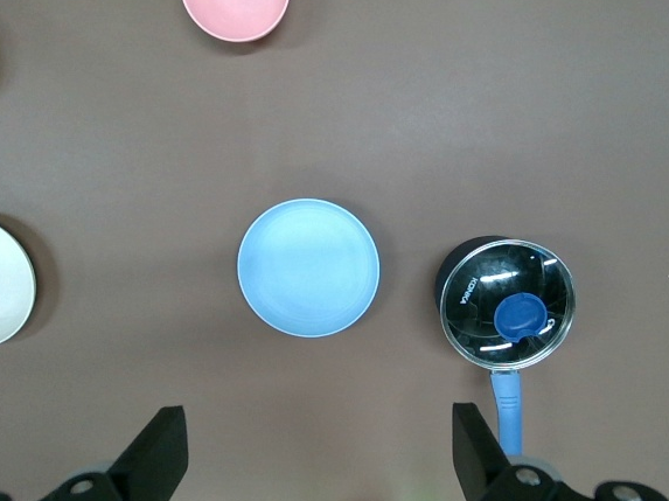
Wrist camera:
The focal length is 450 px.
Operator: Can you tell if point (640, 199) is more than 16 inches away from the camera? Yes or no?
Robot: yes
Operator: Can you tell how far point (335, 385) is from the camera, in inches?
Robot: 27.0 inches
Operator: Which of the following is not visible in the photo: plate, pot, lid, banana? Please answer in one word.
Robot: Banana
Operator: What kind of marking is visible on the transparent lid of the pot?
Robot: White printed lettering
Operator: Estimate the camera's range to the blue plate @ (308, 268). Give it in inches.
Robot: 25.7 inches
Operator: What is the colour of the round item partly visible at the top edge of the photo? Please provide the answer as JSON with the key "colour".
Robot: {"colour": "pink"}
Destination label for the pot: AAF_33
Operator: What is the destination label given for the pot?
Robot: The destination label given for the pot is AAF_33.
